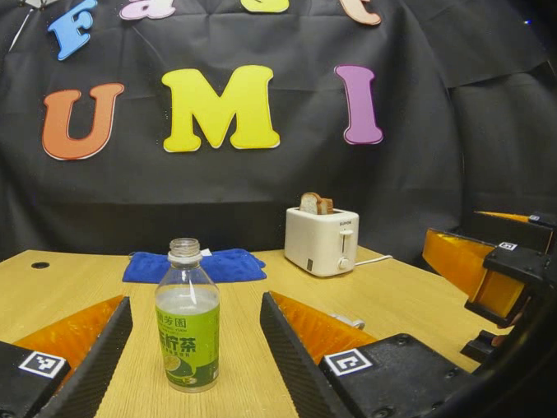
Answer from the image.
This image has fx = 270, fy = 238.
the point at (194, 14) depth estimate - 63 cm.
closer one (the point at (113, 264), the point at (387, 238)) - The point at (113, 264).
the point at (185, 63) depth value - 64 cm.
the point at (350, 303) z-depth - 45 cm.
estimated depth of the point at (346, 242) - 55 cm.
